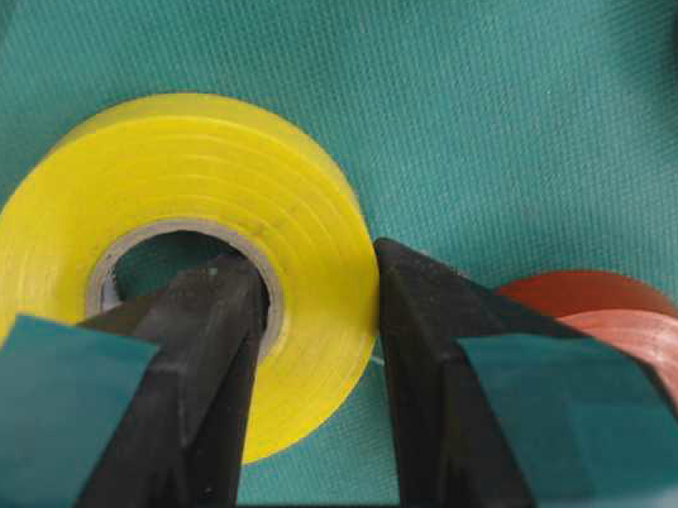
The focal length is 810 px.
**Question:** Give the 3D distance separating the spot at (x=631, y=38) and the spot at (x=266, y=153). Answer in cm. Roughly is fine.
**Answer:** 8 cm

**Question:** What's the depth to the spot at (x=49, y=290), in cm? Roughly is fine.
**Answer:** 14 cm

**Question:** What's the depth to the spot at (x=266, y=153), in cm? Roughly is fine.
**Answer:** 13 cm

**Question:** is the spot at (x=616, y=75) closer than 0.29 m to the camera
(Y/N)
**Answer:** Y

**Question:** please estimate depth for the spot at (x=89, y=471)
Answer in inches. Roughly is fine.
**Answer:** 3 in

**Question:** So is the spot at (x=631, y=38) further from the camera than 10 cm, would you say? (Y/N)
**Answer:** Y

